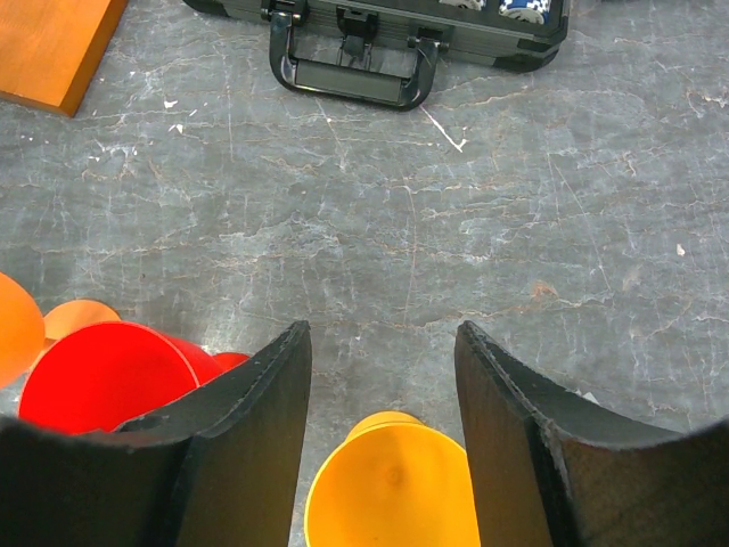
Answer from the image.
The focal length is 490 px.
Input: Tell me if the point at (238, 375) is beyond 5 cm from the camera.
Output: yes
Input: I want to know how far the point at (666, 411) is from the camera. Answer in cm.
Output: From where the picture was taken, the point at (666, 411) is about 36.8 cm away.
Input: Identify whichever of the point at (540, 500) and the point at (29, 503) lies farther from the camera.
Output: Of the point at (540, 500) and the point at (29, 503), the more distant from the viewpoint is the point at (540, 500).
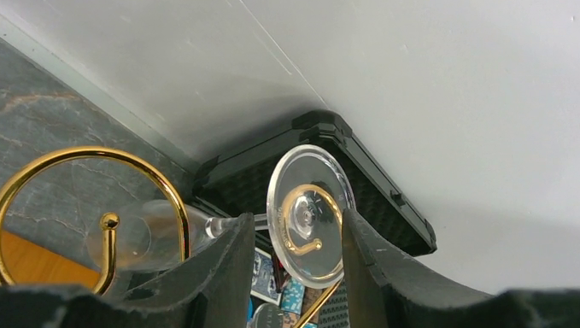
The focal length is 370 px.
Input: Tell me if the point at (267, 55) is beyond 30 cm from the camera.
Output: yes
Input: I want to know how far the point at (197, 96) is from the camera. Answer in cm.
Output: From where the picture was taken, the point at (197, 96) is about 45.4 cm away.
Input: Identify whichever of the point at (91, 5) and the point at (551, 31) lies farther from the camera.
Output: Of the point at (91, 5) and the point at (551, 31), the more distant from the viewpoint is the point at (91, 5).
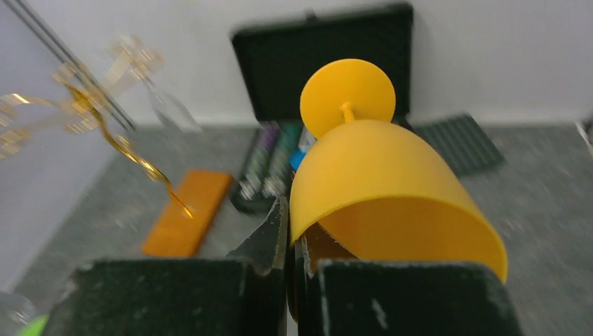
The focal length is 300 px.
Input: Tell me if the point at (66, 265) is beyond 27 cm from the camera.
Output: yes
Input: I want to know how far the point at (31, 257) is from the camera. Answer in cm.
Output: From where the picture was taken, the point at (31, 257) is about 72.9 cm away.
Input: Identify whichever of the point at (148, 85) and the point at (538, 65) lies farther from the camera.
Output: Of the point at (148, 85) and the point at (538, 65), the more distant from the viewpoint is the point at (148, 85).
